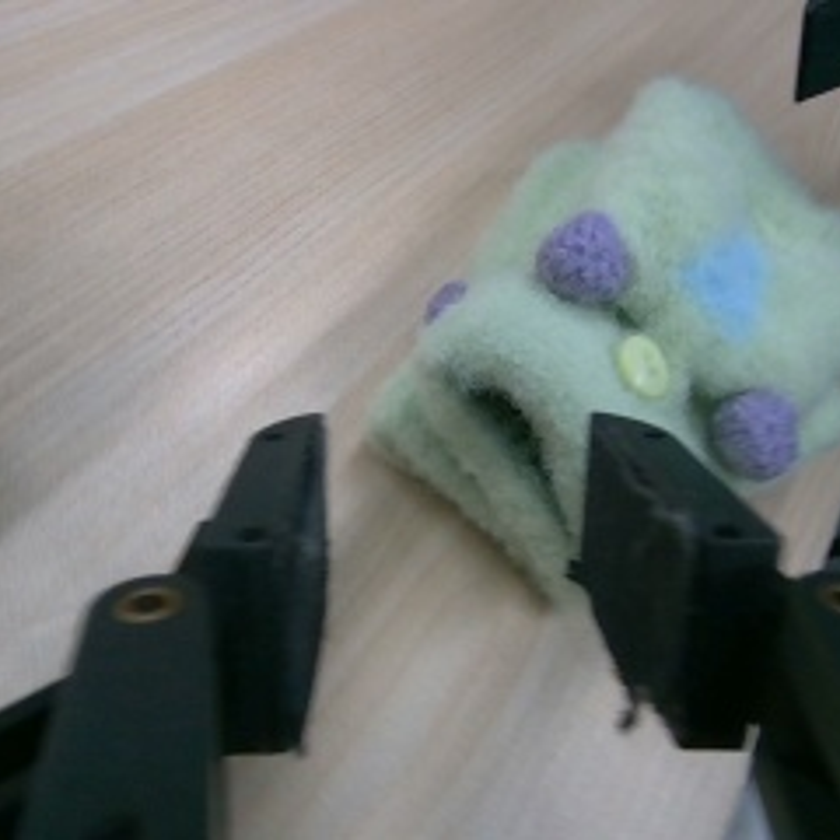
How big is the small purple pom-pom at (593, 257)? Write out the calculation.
True size ≈ 1.5 cm
Endpoints: (546, 282), (621, 244)
Size in the image = √((621 - 546)² + (282 - 244)²) = 84 px
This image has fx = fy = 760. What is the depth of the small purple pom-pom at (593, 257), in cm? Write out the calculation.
Distance = focal length · true size / size in the image = 760 · 1.5 / 84 = 13.6 cm
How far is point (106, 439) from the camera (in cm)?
13.4
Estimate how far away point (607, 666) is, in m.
0.149
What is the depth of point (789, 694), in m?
0.067
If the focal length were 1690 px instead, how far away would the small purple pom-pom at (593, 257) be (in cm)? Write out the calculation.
Distance = focal length · true size / size in the image = 1690 · 1.5 / 84 = 30.2 cm
